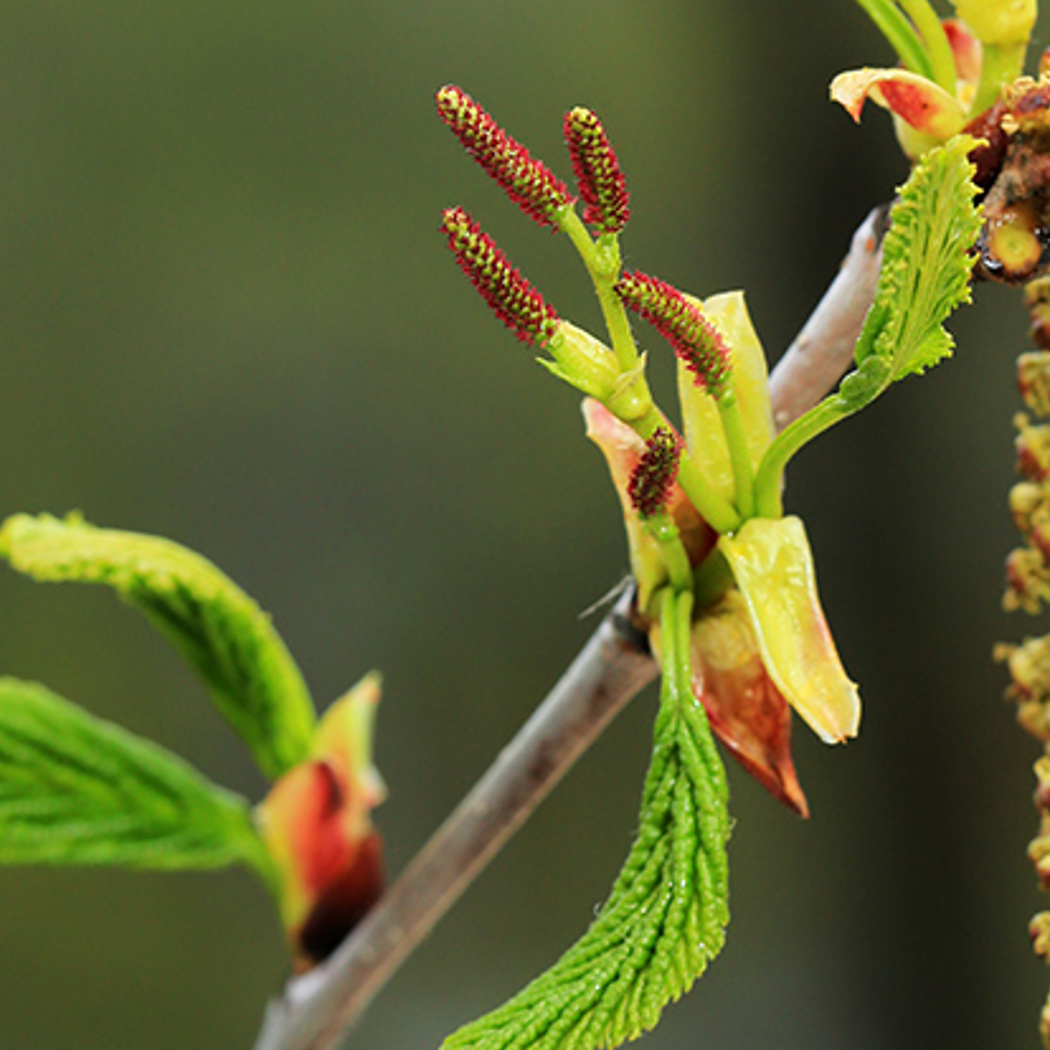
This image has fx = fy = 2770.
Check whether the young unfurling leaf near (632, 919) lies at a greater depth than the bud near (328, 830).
No.
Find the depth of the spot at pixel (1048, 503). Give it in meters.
0.099
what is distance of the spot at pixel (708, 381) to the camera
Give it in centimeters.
9.4
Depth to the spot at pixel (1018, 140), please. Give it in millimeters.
98
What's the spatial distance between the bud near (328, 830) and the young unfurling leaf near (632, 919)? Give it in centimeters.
2.7
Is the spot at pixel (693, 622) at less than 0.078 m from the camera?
No.
